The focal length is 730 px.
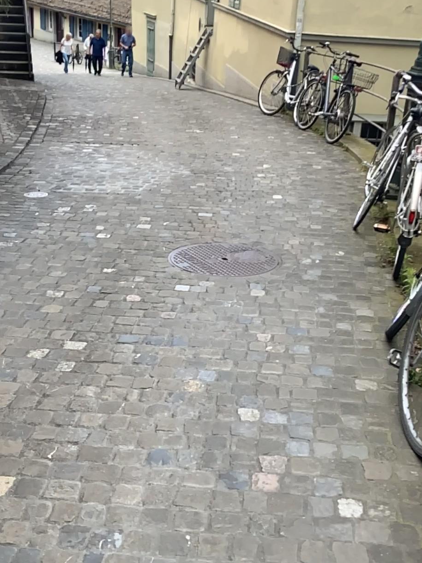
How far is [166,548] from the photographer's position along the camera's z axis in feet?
6.89

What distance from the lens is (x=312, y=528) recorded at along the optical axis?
2.19 m

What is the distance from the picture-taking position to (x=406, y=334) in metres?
2.88

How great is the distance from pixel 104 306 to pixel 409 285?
64.8 inches

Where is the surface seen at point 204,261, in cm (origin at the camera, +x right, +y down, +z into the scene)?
(-4, -12, 453)

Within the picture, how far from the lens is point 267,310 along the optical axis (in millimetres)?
3811

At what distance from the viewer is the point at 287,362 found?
3.25m

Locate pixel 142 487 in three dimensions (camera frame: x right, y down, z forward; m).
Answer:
(-0.22, 0.66, 2.38)

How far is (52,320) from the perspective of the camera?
3.58 m

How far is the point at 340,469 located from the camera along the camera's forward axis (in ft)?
8.14

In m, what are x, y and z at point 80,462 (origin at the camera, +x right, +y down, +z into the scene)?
(-0.44, 0.61, 2.49)

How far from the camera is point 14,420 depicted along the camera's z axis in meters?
2.72

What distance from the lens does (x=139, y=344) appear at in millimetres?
3359
